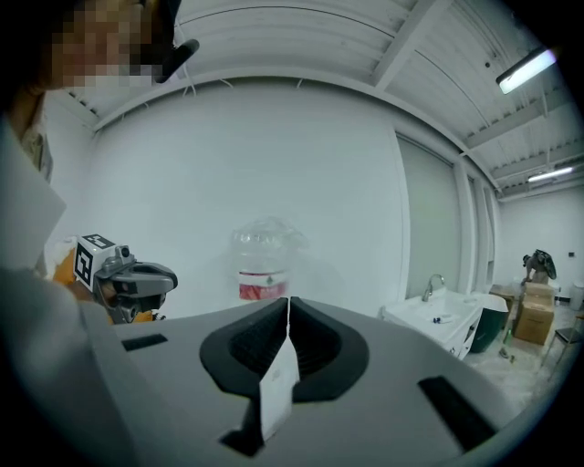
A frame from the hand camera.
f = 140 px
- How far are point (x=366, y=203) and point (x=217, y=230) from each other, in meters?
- roughly 1.026 m
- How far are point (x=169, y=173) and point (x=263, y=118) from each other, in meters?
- roughly 0.848 m
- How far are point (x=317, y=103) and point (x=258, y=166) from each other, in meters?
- roughly 0.829 m
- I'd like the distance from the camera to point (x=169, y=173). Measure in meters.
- roughly 0.802 m
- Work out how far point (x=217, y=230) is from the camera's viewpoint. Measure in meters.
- roughly 0.812 m
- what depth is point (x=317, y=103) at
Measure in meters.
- roughly 0.948 m
